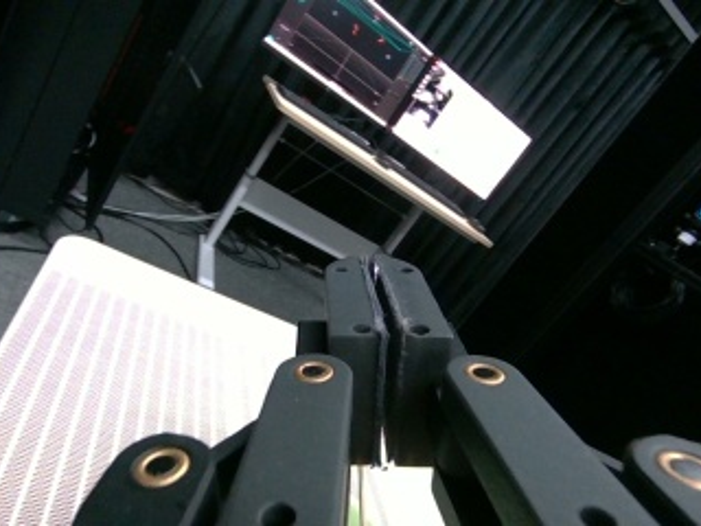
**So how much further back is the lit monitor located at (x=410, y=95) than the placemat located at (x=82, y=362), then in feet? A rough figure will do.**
5 ft

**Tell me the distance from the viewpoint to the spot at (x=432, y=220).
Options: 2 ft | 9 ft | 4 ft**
9 ft

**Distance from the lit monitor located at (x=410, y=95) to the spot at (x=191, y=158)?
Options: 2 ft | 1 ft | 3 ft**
3 ft

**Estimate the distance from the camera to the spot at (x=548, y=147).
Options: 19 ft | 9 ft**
9 ft

